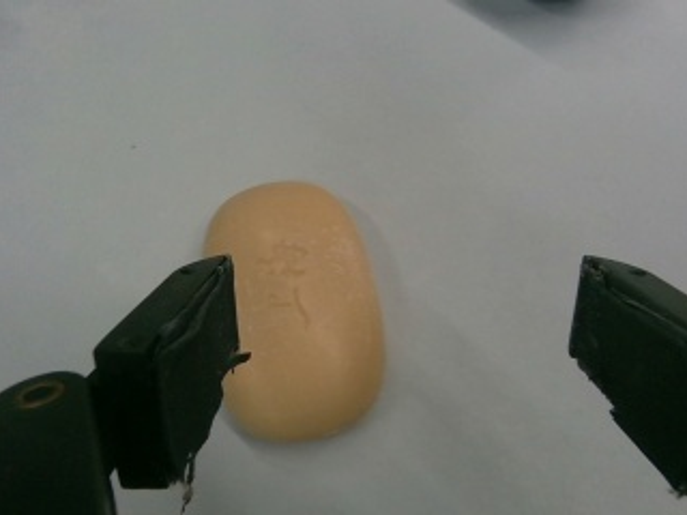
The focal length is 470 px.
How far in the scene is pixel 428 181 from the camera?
19.9 centimetres

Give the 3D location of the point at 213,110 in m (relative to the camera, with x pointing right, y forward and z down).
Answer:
(-0.059, 0.215, -0.067)

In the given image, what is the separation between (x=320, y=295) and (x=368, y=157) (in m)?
0.079

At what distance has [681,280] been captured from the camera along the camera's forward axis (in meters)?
0.178

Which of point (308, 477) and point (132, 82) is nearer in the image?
point (308, 477)

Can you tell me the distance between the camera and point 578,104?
0.216 m

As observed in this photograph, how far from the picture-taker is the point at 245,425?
0.144 meters

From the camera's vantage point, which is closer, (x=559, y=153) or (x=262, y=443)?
(x=262, y=443)

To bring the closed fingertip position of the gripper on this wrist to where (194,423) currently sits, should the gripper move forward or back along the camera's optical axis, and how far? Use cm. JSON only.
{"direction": "back", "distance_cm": 3.7}

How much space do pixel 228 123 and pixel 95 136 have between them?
58mm

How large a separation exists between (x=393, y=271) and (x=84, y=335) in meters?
0.116

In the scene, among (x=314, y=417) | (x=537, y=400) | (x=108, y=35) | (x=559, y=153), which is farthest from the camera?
(x=108, y=35)

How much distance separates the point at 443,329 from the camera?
0.565 feet

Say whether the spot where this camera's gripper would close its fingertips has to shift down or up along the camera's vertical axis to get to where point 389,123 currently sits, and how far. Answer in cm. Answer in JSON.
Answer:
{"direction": "up", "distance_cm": 6.7}

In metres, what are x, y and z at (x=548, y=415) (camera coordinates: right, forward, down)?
(0.072, 0.159, 0.055)

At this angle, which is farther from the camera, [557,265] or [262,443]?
[557,265]

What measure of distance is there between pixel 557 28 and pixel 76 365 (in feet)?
0.877

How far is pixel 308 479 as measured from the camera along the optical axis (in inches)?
6.02

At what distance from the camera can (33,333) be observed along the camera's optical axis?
0.569ft

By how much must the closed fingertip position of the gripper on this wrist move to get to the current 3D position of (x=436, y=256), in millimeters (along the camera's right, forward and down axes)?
(23, 73, -7)

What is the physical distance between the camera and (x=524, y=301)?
0.176m

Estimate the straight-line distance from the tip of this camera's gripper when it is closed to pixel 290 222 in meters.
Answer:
0.063

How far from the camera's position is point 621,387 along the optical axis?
0.078 meters

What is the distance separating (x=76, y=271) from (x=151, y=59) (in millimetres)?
111

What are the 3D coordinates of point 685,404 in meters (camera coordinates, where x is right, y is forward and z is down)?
(0.049, 0.065, 0.021)

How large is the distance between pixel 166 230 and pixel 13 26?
14.6 centimetres

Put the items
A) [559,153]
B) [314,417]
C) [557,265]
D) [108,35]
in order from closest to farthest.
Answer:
[314,417] → [557,265] → [559,153] → [108,35]
